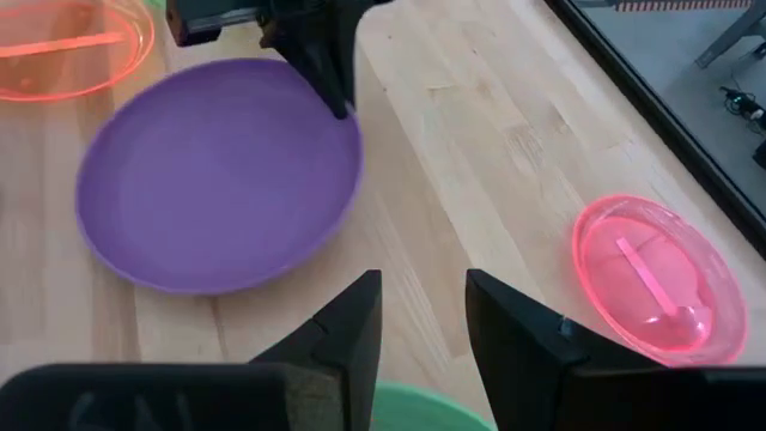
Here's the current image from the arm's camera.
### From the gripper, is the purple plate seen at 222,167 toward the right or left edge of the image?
left

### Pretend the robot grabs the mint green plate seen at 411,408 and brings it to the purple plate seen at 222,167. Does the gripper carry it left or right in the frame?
left

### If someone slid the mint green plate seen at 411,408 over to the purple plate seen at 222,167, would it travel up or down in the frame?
up

